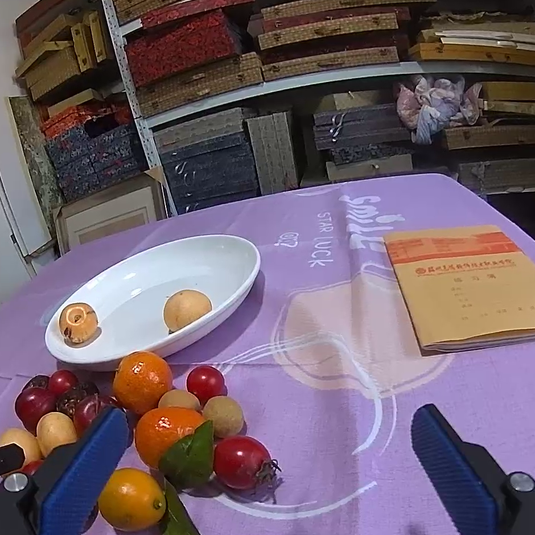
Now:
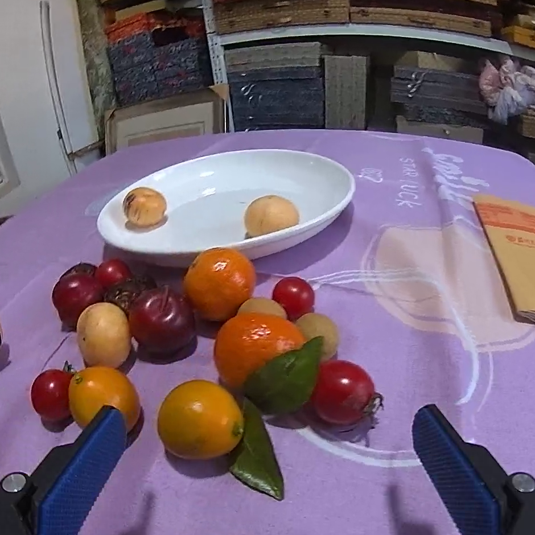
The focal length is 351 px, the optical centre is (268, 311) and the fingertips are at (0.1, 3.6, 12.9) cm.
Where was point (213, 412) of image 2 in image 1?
[135, 492]
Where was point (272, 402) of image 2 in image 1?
[186, 478]
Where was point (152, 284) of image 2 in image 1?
[94, 389]
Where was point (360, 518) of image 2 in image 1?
out of view
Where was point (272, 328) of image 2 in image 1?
[172, 419]
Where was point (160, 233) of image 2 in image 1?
[97, 342]
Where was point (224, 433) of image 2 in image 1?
[146, 508]
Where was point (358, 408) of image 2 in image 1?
[251, 475]
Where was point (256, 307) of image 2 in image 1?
[170, 400]
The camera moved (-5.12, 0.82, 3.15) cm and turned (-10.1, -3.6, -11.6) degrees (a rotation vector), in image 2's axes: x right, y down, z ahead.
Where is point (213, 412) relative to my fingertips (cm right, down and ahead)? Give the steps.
In image 1: (135, 492)
Lens distortion: too large to triangulate
Depth by eye: about 14.2 cm
Right of the camera: about -2.3 cm
Down from the camera: about 4.3 cm
Offset = (right, down, depth) - fingertips = (-2.3, 4.3, 14.2) - (0.1, 3.6, 12.9) = (-2.4, 0.7, 1.3) cm
Would the fingertips close on that exact spot? maybe
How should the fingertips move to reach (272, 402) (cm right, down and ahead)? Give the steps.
In image 1: (186, 478)
Lens distortion: too large to triangulate
Depth by eye: about 15.6 cm
Right of the camera = (x - centre x) * depth / focal length = (272 - 268) * 15.6 / 351 = 0.2 cm
Down from the camera = (y - centre y) * depth / focal length = (402 - 311) * 15.6 / 351 = 4.0 cm
Offset = (right, down, depth) - fingertips = (0.2, 4.0, 15.6) - (0.1, 3.6, 12.9) = (0.1, 0.4, 2.7) cm
Would the fingertips close on that exact spot? no
